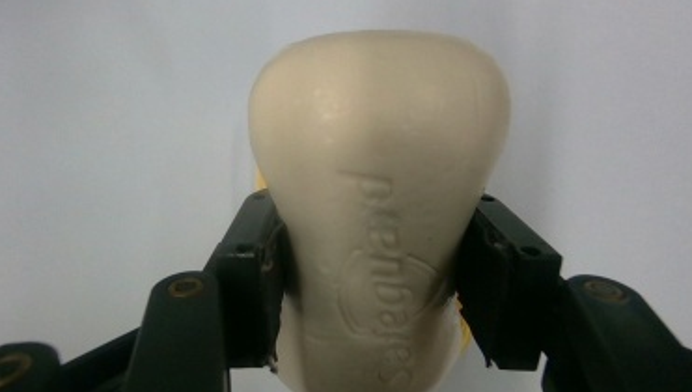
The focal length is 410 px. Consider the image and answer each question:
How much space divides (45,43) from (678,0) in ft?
1.10

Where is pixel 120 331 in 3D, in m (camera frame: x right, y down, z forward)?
(-0.110, 0.066, 0.191)

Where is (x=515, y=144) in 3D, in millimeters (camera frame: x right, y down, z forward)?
(91, -28, 223)

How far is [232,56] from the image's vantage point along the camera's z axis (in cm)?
19.9

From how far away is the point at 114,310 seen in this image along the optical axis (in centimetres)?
19.1

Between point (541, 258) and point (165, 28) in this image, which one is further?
point (165, 28)

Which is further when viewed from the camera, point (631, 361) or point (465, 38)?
point (465, 38)

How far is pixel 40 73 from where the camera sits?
185 millimetres

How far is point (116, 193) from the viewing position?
19.1cm

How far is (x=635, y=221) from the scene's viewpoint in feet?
0.77

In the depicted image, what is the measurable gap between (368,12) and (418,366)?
179mm

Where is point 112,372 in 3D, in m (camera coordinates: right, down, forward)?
(-0.036, 0.027, 0.061)

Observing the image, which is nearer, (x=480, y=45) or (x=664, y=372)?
(x=664, y=372)

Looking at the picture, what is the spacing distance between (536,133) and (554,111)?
0.055 feet

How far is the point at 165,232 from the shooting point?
0.637 feet

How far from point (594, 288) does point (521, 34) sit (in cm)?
19.1

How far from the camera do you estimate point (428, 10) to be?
0.21 metres

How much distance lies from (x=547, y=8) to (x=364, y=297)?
0.22 m

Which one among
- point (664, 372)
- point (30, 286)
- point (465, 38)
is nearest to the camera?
point (664, 372)

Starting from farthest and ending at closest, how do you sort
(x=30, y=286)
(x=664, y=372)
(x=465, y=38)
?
(x=465, y=38)
(x=30, y=286)
(x=664, y=372)

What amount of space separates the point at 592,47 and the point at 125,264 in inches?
10.69

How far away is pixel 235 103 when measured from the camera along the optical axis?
0.20 meters

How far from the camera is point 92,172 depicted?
0.19 meters
